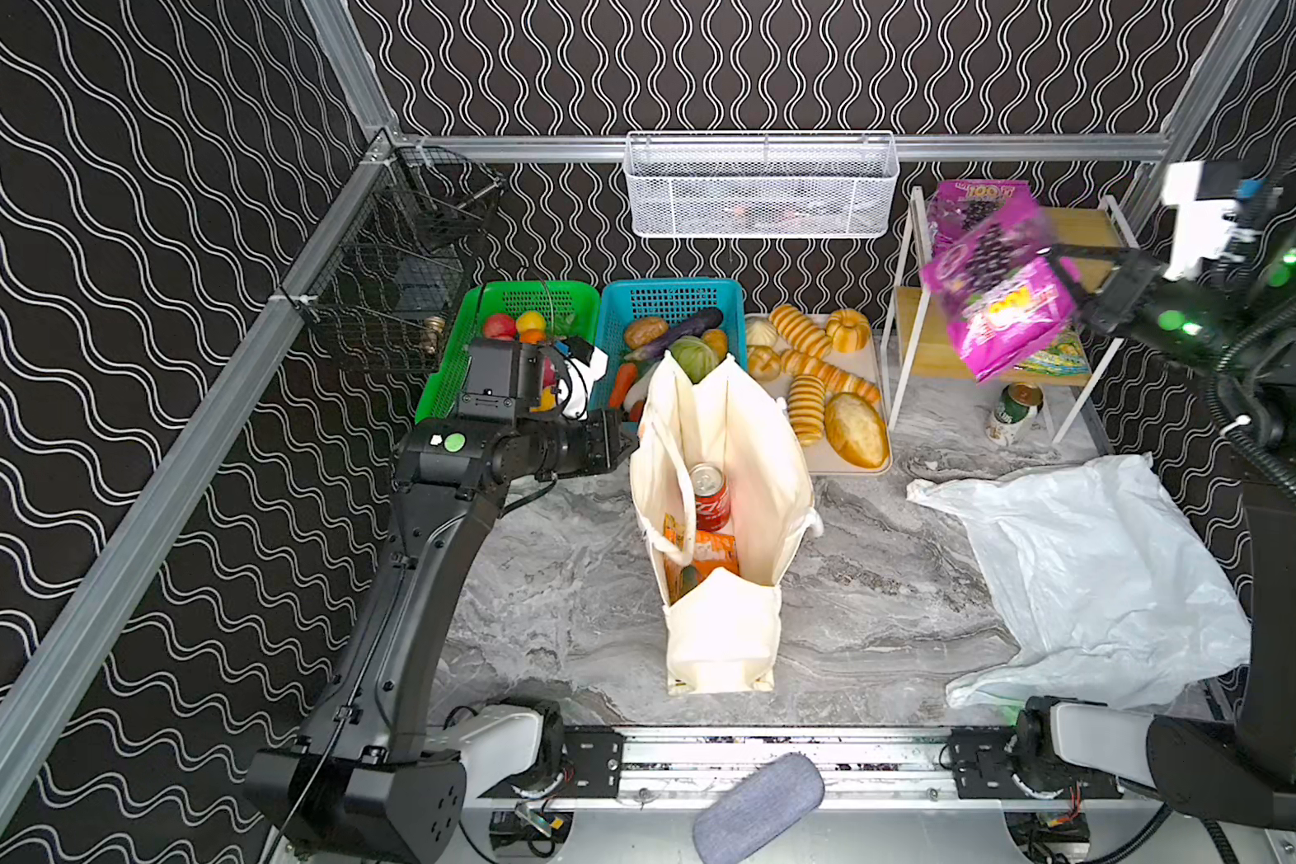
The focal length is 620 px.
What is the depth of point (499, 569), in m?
0.923
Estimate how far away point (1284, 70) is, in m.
0.766
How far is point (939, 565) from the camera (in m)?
0.927
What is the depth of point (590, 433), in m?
0.627
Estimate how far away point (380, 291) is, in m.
0.952
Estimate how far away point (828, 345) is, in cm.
117.7
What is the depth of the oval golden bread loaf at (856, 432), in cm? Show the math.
Real size ≈ 14.1 cm
Edge pixels: (838, 395), (875, 470)
Size in the image = √((875 − 838)² + (470 − 395)²) = 84 px
Depth = focal length × real size ÷ size in the image = 620 × 14.1 ÷ 84 = 104.1 cm
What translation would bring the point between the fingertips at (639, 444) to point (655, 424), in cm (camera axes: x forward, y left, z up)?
2.3, -1.6, 2.3
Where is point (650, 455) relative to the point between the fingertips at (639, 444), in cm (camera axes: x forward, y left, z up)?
3.5, -0.9, -1.6
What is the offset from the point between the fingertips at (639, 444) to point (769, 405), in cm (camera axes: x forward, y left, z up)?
4.7, -15.5, 4.6
